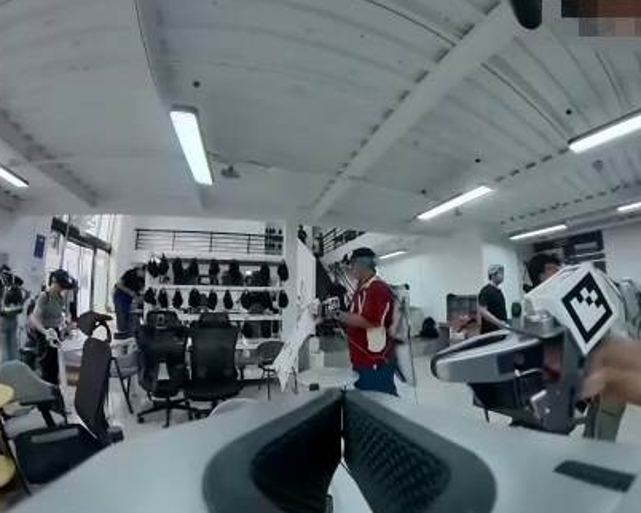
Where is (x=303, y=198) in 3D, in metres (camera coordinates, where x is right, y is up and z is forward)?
(-0.278, 0.960, 3.930)

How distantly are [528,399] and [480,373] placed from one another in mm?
64

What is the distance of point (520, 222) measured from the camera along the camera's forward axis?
4018 mm

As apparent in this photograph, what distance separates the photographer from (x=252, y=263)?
141.94 inches

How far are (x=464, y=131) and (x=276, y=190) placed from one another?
2.63 m

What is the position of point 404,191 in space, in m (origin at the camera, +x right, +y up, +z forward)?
(1.253, 0.995, 3.473)

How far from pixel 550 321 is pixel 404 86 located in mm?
2098

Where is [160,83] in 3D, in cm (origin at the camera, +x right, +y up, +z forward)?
(-111.6, 121.0, 133.6)

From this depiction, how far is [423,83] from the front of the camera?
1.54 metres

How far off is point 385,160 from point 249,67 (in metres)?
1.78

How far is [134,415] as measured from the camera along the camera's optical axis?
6.219 ft

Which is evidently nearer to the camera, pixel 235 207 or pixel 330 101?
pixel 330 101

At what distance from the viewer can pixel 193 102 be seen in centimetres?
180.0

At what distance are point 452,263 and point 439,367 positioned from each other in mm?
5192

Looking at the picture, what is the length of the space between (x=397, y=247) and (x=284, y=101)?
14.188ft

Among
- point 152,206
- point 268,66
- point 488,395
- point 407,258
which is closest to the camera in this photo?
point 488,395

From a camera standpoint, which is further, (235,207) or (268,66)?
(235,207)

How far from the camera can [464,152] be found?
2.38 meters

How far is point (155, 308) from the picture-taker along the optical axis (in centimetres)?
285.9

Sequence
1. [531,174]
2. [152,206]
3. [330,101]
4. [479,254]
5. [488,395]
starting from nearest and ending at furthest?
[488,395] → [330,101] → [531,174] → [152,206] → [479,254]

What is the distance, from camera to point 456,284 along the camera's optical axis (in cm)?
453.7

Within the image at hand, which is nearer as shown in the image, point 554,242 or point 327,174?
point 327,174

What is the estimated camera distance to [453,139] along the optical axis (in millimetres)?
2204
